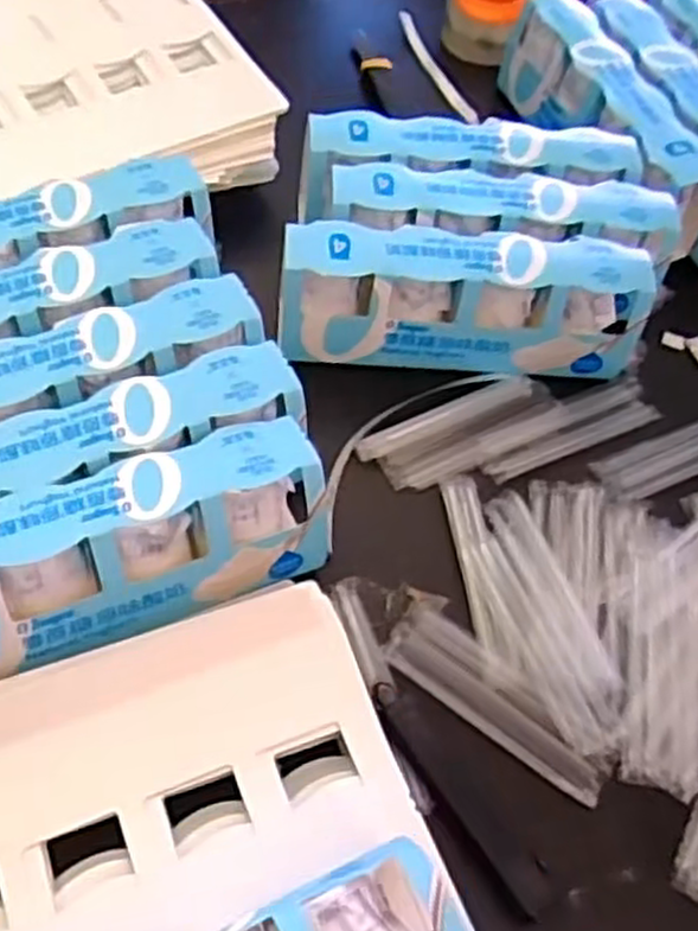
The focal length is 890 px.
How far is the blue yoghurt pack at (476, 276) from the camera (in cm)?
68.2
